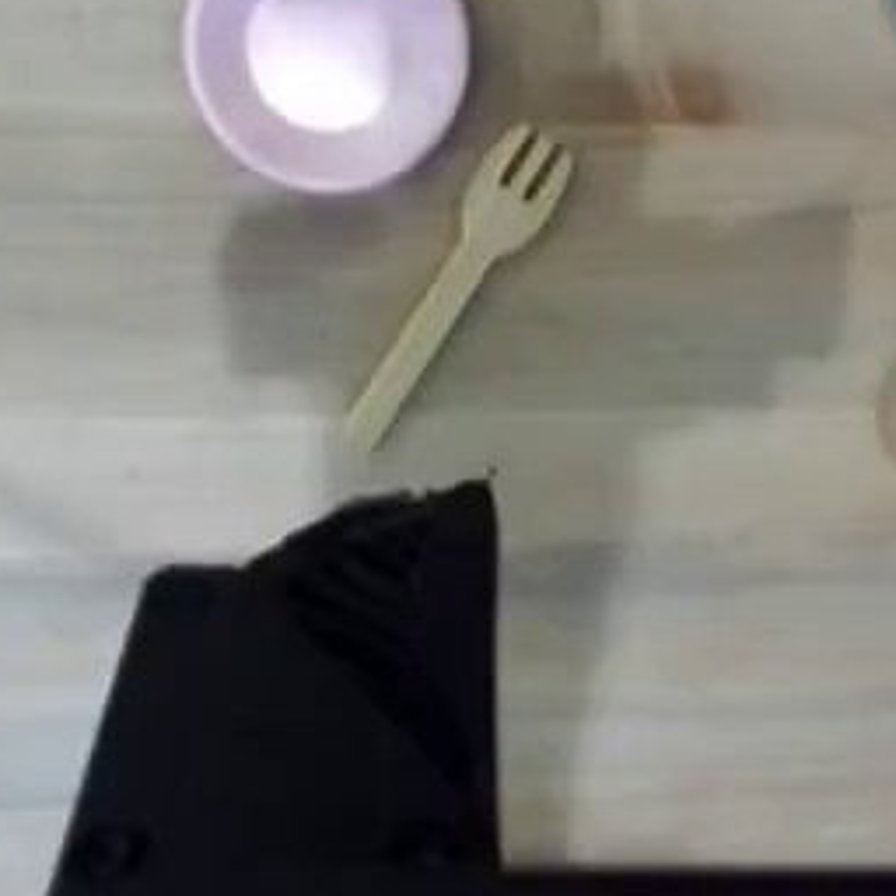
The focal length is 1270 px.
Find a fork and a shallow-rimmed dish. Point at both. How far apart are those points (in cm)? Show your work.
Fork: pixel (453, 309), depth ≈ 39.5 cm
Shallow-rimmed dish: pixel (323, 47), depth ≈ 36.3 cm
Difference across the image ≈ 8.0 cm
Depth difference = 39.5 - 36.3 = 3.2 cm
Straight-line distance = √(difference across the image² + depth difference²) = √(8.0² + 3.2²) = 8.6 cm
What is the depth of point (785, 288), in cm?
41.0
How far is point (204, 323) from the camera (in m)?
0.386
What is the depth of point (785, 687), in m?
0.453
